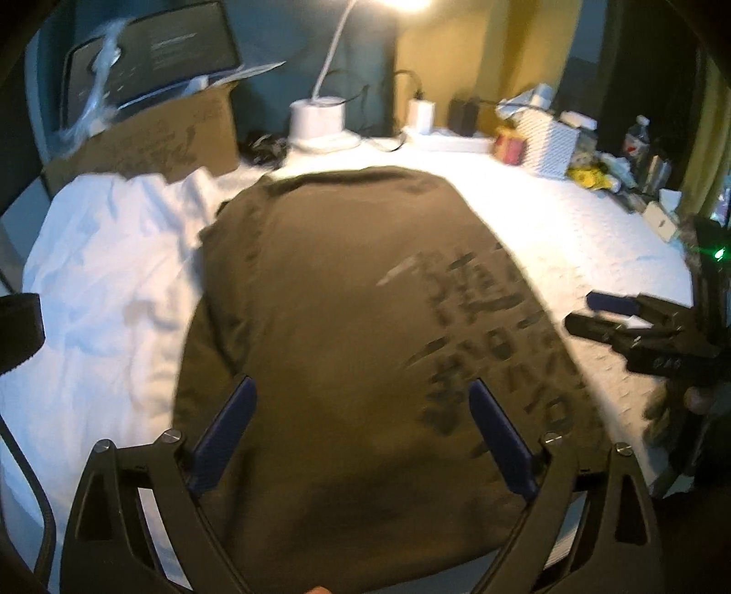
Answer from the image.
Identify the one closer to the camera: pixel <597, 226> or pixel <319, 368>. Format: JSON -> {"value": "pixel <319, 368>"}
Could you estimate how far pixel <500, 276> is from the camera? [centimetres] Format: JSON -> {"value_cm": 21.5}
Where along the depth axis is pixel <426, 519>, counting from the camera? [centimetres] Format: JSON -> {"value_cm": 10.1}
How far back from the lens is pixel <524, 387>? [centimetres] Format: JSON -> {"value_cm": 15.4}
